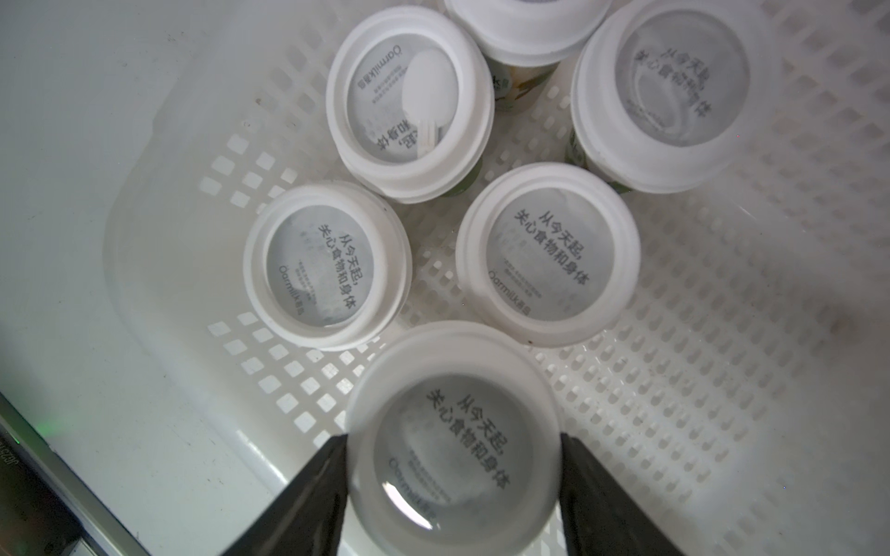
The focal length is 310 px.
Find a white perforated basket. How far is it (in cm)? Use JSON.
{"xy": [724, 394], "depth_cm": 18.7}
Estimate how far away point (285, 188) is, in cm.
15.2
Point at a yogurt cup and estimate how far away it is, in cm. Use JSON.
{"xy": [329, 249], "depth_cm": 13.8}
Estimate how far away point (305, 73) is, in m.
0.133
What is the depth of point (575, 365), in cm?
19.7
